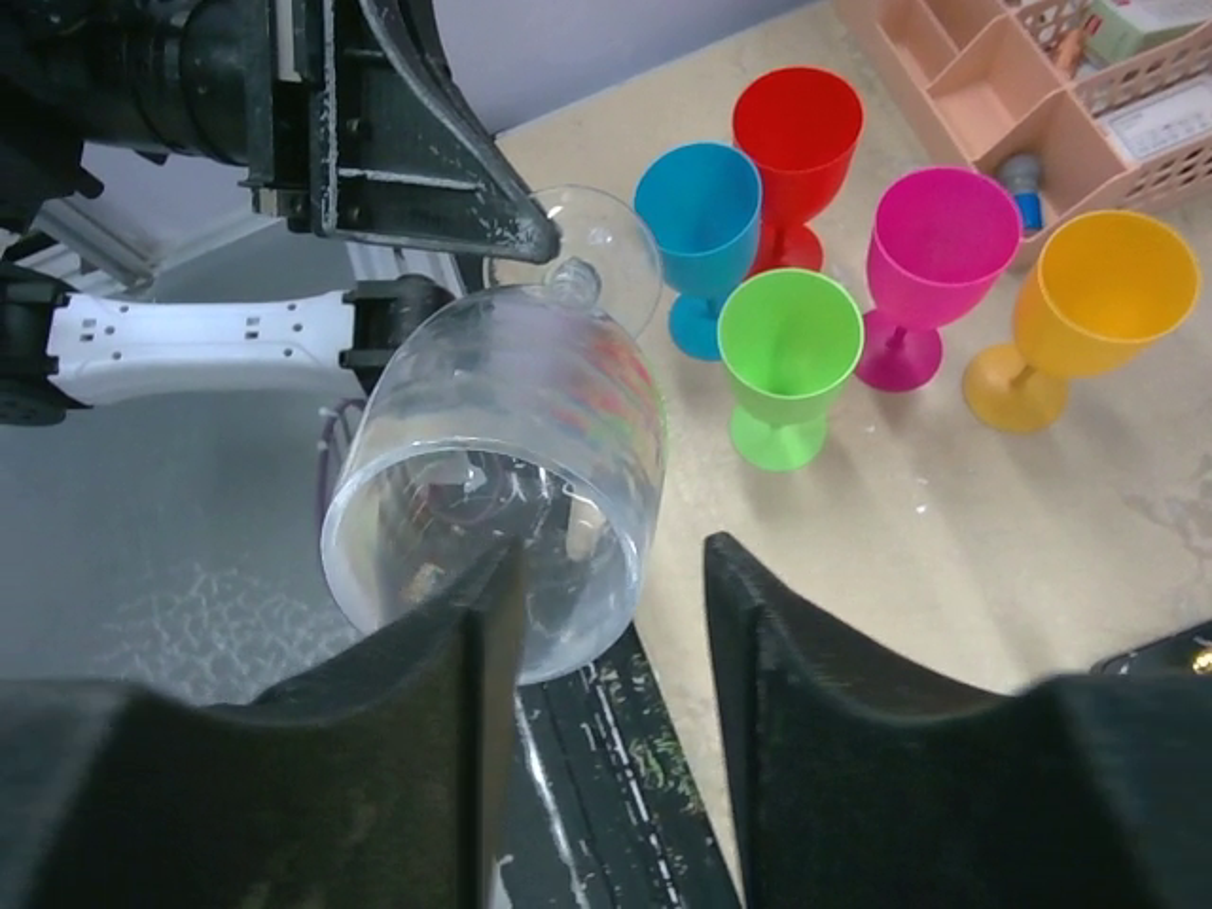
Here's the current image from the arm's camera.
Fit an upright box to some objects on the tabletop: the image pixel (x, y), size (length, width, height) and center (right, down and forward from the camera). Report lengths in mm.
1. yellow plastic goblet: [1106, 286]; [86, 82, 166]; [302, -76, 486] mm
2. green plastic goblet: [790, 341]; [84, 81, 163]; [122, -47, 511] mm

